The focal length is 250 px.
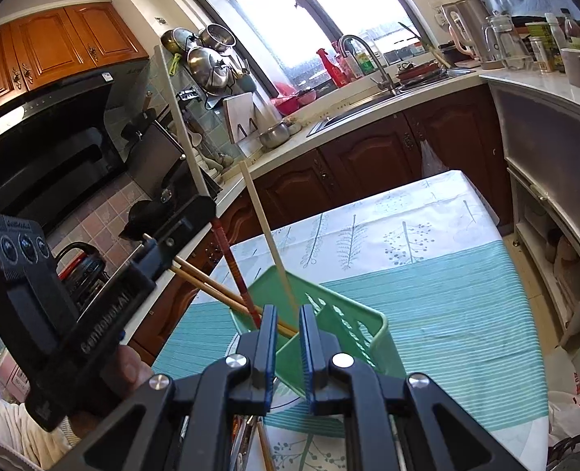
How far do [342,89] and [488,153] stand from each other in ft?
2.713

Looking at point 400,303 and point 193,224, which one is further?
point 400,303

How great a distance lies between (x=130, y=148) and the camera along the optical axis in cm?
101.2

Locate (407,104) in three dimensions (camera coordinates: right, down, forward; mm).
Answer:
(403, -454, 710)

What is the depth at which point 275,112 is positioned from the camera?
133.9cm

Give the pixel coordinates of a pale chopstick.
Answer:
(266, 233)

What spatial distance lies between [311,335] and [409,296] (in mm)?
226

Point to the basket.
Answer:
(351, 328)

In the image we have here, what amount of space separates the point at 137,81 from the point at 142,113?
0.267 meters

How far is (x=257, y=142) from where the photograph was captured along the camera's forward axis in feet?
4.164

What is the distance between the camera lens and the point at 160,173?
100.3 centimetres

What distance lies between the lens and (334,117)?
3.550 feet

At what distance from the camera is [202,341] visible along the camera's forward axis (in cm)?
42.9

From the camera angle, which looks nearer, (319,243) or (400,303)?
(400,303)

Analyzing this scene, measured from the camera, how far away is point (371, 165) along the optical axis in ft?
2.889

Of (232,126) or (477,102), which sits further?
(232,126)

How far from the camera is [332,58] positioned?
116.9 cm

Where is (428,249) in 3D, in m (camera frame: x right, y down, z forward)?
(0.191, 0.018, 0.308)

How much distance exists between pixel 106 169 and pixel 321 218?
3.558 feet
